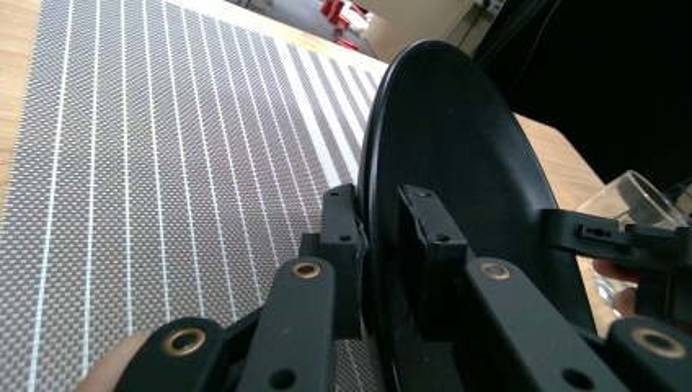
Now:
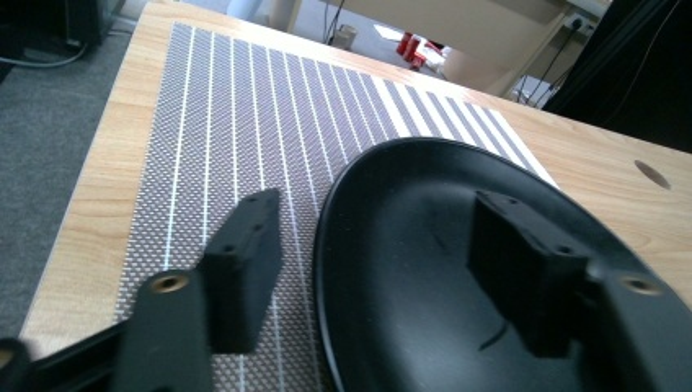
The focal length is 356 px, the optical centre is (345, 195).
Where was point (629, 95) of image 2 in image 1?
[523, 74]
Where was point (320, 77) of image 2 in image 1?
[221, 36]
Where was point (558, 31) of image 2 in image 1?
[471, 8]
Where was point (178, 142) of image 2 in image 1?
[61, 95]
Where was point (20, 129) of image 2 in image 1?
out of view
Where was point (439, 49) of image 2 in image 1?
[364, 14]
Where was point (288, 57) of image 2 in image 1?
[186, 13]
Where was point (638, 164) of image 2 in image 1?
hidden
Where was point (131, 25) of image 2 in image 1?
out of view
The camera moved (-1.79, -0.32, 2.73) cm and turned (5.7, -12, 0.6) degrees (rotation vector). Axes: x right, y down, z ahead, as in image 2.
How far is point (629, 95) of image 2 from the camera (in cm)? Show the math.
Same point in image 1: (523, 74)
Lens distortion: small
Corrected for the turn = (523, 74) rotated by (-5.7, 12, -0.6) degrees = (620, 96)
Disparity in x = 620 - 629 = -9 px, too small to triangulate
Estimated depth ~ 133.7 cm
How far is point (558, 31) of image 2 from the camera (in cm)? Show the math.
Same point in image 1: (471, 8)
Lens distortion: small
Corrected for the turn = (471, 8) rotated by (-5.7, 12, -0.6) degrees = (552, 33)
Disparity in x = 552 - 558 = -6 px, too small to triangulate
Estimated depth ~ 165.3 cm
